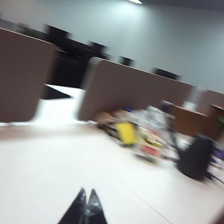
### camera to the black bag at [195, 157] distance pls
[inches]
35.3 inches

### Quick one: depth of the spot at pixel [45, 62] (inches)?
30.4 inches

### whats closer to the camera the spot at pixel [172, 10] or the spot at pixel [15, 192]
the spot at pixel [15, 192]

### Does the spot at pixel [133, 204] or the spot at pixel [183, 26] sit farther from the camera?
the spot at pixel [183, 26]

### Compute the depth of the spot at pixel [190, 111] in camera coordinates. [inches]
58.5 inches

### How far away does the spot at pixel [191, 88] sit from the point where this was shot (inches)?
62.0 inches

